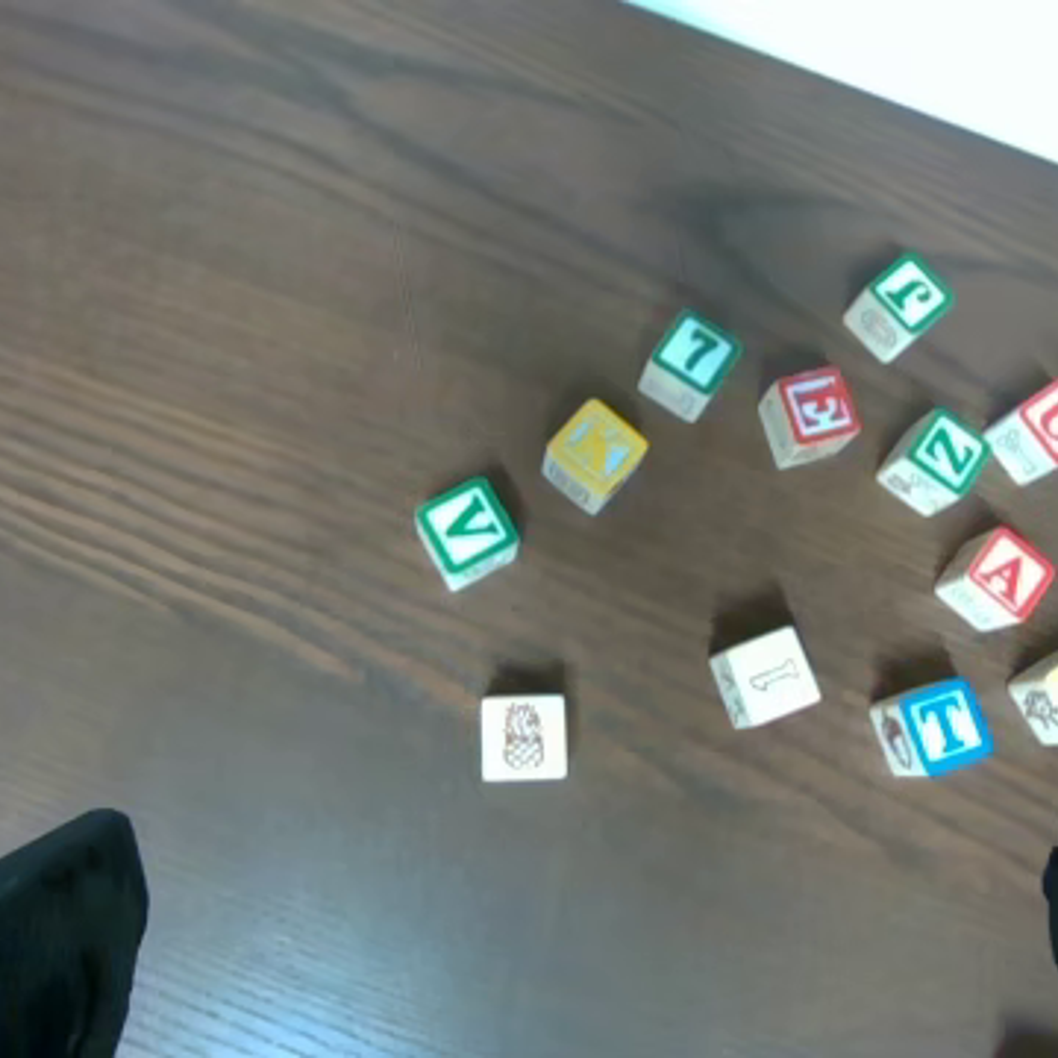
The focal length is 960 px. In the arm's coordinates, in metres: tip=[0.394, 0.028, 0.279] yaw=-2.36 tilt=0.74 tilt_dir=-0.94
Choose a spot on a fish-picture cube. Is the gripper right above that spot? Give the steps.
Fish-picture cube: pixel (468, 530)
Going straight down, the gripper lands at: (479, 817)
Gap right in the image ≈ -0.009 m
Gap up in the image ≈ 0.106 m
Image right, in the arm's axes = (cos(yaw), sin(yaw)) = (cos(-2.36), sin(-2.36)) = (-0.710, -0.704)
Image up, in the arm's axes = (-sin(yaw), cos(yaw)) = (0.704, -0.710)
Move = gap right · image right + gap up · image up = -0.009 · (-0.710, -0.704) + 0.106 · (0.704, -0.710) = (0.081, -0.069) m
Goal = tip + move = (0.394, 0.028) + (0.081, -0.069) = (0.475, -0.041) m
Distance to move = √(0.081² + (-0.069)²) = 0.106 m
Lined up (within 0.02 m)? 0.106 ≥ 0.02, so no
